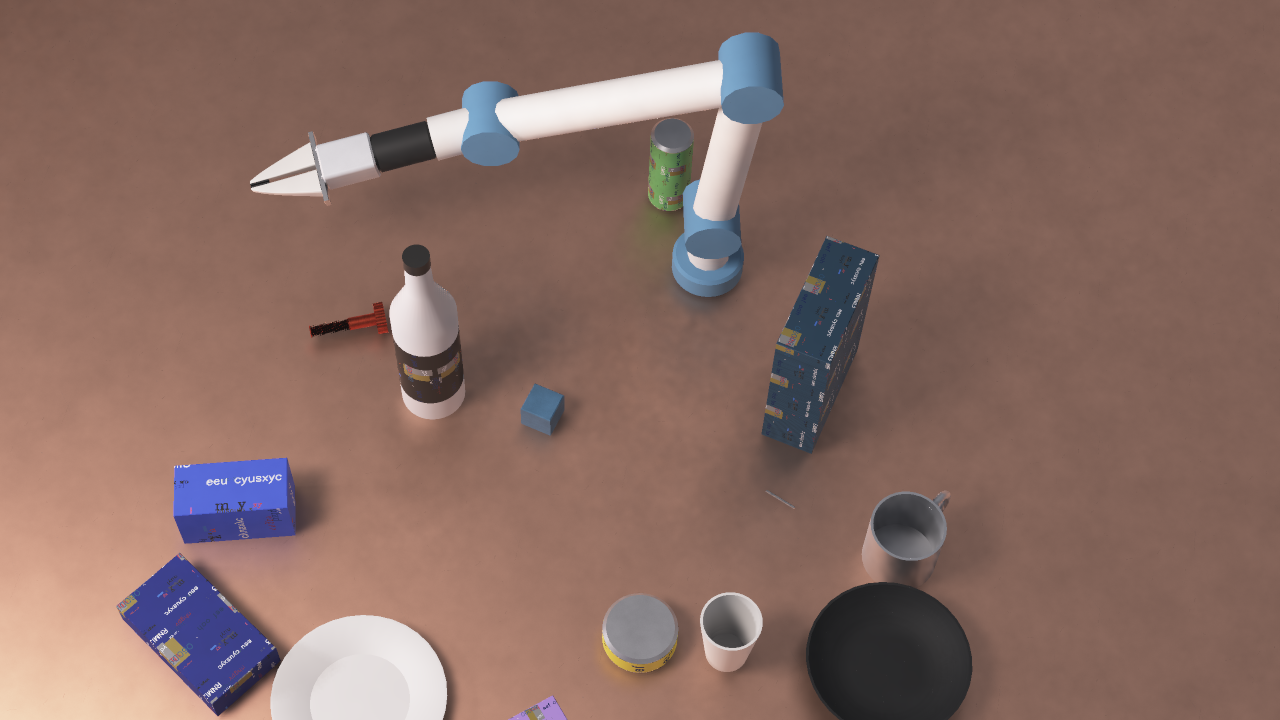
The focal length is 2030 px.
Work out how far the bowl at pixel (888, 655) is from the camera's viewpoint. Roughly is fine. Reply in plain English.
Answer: It's about 2.3 m away.
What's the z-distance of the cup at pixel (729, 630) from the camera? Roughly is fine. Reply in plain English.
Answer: I'd say 2.3 m.
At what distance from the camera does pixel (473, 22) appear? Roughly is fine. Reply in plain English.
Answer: I'd say 2.7 m.
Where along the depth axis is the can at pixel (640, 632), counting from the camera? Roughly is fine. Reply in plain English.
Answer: Depth: 2.3 m.
